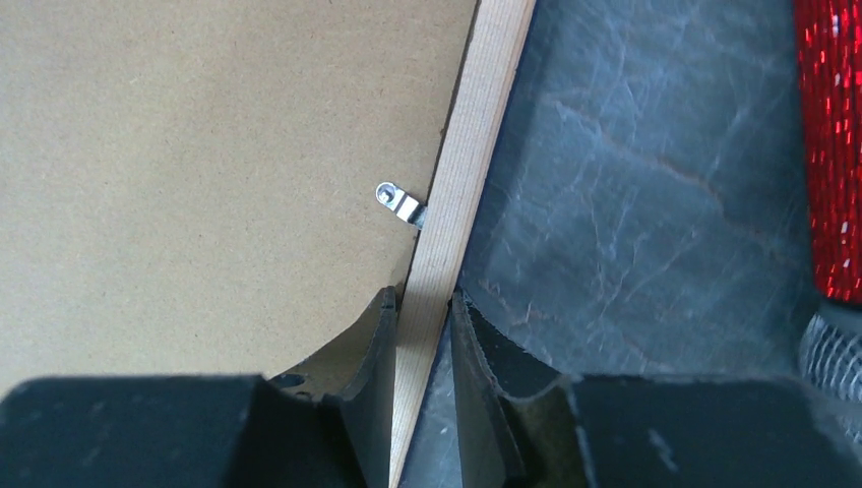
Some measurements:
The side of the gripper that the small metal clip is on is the left.
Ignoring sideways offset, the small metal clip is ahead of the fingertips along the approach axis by 3.0 centimetres.
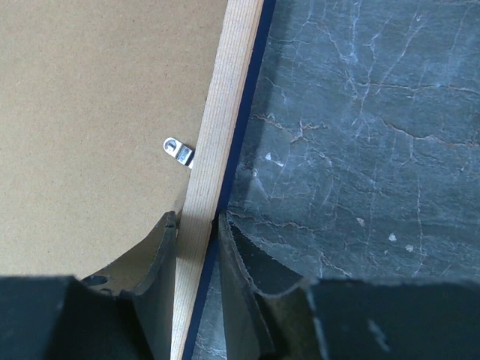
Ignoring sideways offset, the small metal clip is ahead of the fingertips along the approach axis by 2.5 centimetres.
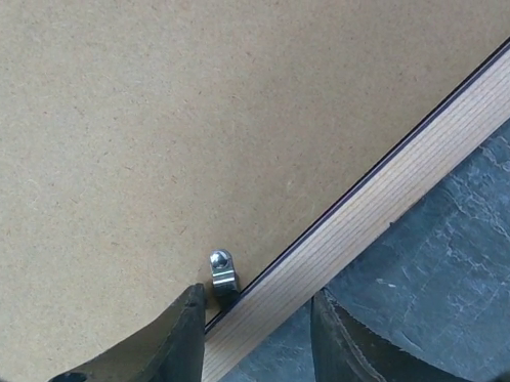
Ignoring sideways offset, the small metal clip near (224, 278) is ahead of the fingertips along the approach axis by 0.6 centimetres.
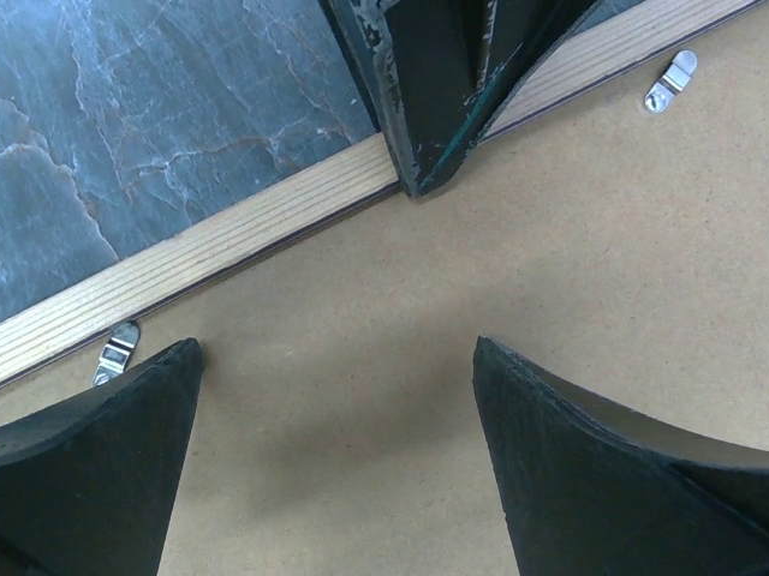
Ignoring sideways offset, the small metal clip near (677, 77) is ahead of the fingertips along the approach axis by 7.3 centimetres.
